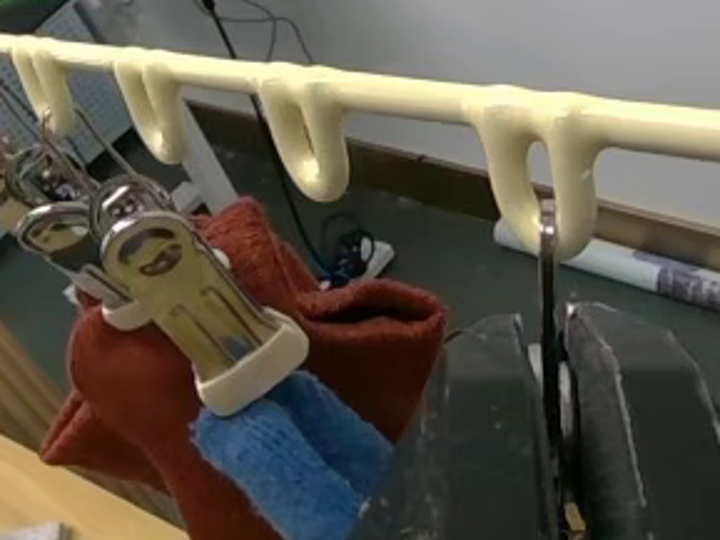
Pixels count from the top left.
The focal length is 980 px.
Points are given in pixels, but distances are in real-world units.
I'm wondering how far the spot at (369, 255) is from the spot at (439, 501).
approximately 151.1 centimeters
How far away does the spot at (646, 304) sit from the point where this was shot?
approximately 140.1 centimeters
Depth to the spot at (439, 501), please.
approximately 6.8 centimeters
